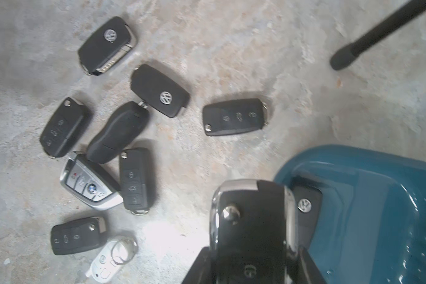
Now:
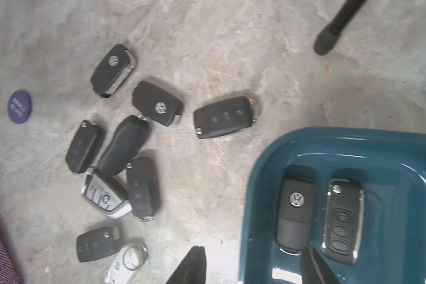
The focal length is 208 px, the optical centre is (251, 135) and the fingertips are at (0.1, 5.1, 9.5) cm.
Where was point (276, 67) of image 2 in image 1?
[291, 73]
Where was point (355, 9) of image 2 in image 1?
[380, 37]
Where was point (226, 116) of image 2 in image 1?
[238, 116]
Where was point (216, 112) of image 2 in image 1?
[228, 111]
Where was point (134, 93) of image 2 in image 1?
[134, 76]
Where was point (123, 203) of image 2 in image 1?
[113, 194]
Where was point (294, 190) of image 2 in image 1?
[303, 197]
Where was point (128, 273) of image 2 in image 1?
[115, 267]
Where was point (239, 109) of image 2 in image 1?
[252, 111]
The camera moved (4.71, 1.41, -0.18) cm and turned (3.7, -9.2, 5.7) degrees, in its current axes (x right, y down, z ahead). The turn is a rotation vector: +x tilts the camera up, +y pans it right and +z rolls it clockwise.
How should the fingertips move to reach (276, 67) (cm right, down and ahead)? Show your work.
In image 1: (291, 73)
Lens distortion: small
Without the rotation = (291, 73) rotated by (-3.7, 9.2, -5.7) degrees = (320, 80)
Parallax in x = 320 - 276 = 44 px
Pixels from centre = 320 - 251 = 69 px
Depth = (focal length · move right - pixels from centre · move ahead) / parallax = (208 · 4.71 - 69 · (-0.18)) / 44 = (979.68 - (-12.42)) / 44 = 992.1 / 44 = 22.5 cm
Right of the camera ≈ 2.7 cm
Down from the camera ≈ -6.9 cm
Offset = (right, down, depth) - fingertips = (2.7, -6.9, 22.5) - (0.1, 5.1, 9.5) = (2.6, -12.0, 13.0) cm
Would closing now pinch that exact spot? no
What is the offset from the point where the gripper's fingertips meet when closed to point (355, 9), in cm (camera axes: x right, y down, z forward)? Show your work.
In image 1: (380, 37)
Lens distortion: small
Without the rotation = (380, 37) rotated by (-3.7, 9.2, -5.7) degrees = (415, 28)
Parallax in x = 415 - 355 = 60 px
Pixels from centre = 415 - 251 = 164 px
Depth = (focal length · move right - pixels from centre · move ahead) / parallax = (208 · 4.71 - 164 · (-0.18)) / 60 = (979.68 - (-29.52)) / 60 = 1009.2 / 60 = 16.8 cm
Right of the camera ≈ 8.5 cm
Down from the camera ≈ -9.6 cm
Offset = (right, down, depth) - fingertips = (8.5, -9.6, 16.8) - (0.1, 5.1, 9.5) = (8.4, -14.7, 7.3) cm
Would closing now pinch that exact spot? no
